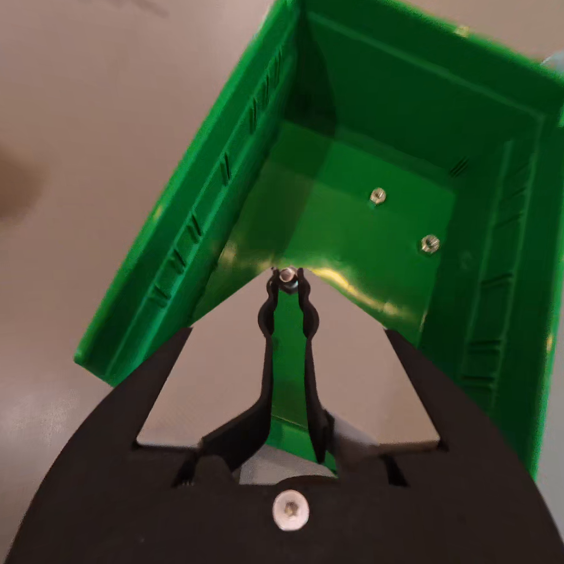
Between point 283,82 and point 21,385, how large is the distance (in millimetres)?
297

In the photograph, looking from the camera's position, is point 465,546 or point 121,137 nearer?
point 465,546

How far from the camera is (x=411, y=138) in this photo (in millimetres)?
287

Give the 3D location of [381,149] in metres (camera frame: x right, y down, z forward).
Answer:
(0.096, -0.126, 0.301)

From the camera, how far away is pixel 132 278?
0.479ft

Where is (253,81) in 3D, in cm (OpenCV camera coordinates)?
(-1.8, -12.4, 20.0)

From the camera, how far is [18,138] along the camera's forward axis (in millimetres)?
266

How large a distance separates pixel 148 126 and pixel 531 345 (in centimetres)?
32.9

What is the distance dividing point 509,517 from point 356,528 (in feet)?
0.091

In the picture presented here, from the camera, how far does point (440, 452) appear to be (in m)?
0.060

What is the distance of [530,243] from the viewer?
0.628 feet

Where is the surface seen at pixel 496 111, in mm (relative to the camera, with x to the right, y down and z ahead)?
(167, -131, 242)

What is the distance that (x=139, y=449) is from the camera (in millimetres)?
61

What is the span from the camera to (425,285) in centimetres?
26.7

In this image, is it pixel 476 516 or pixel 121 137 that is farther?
pixel 121 137

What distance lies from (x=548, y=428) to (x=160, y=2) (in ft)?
1.753

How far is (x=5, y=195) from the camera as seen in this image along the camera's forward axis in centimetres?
25.1

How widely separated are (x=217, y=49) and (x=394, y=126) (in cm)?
19.0

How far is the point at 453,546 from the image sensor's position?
0.043 meters

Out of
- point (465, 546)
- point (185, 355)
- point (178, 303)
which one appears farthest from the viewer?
point (178, 303)

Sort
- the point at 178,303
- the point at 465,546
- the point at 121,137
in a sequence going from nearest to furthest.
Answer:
the point at 465,546, the point at 178,303, the point at 121,137

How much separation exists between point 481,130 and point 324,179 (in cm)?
13.4

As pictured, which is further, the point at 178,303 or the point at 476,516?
the point at 178,303
